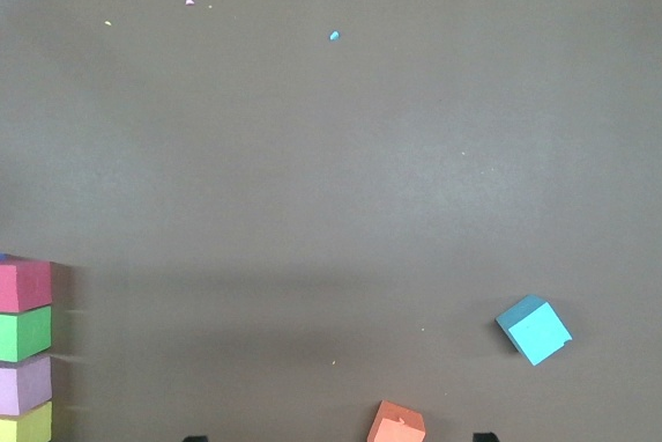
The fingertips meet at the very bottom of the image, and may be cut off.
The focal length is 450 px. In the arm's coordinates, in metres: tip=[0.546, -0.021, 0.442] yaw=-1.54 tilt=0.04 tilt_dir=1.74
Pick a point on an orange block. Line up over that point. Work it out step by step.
Orange block: at (396, 434)
Where the gripper would land: (373, 281)
Offset right in the picture ~ 0.029 m
Offset up in the picture ~ -0.191 m
Picture right, in the arm's axes = (cos(yaw), sin(yaw)) = (cos(-1.54), sin(-1.54)) = (0.031, -1.000)
Picture up, in the arm's axes = (-sin(yaw), cos(yaw)) = (1.000, 0.031)
Move = offset right * picture right + offset up * picture up = 0.029 * (0.031, -1.000) + (-0.191) * (1.000, 0.031) = (-0.190, -0.035) m
Goal = tip + move = (0.546, -0.021) + (-0.190, -0.035) = (0.356, -0.056) m
Length of the move = sqrt((-0.190)**2 + (-0.035)**2) = 0.193 m
Already lined up (within 0.02 m)? 0.193 >= 0.02, so no
